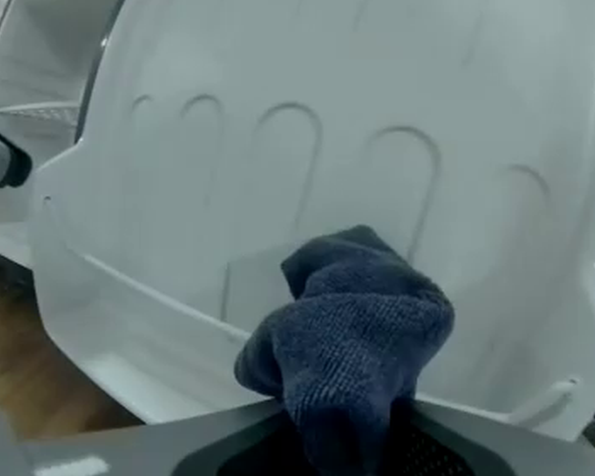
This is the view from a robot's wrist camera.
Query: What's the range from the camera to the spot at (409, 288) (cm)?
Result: 8.5
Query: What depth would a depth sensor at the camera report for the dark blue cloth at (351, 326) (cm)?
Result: 7.8
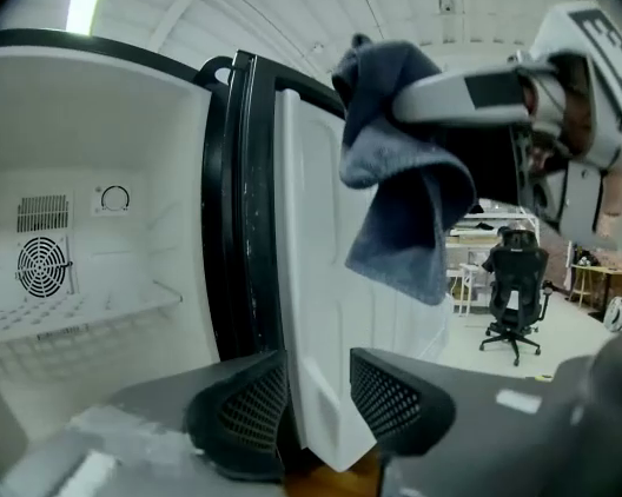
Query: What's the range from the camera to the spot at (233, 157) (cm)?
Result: 11.0
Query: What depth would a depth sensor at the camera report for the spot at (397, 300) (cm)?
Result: 24.6
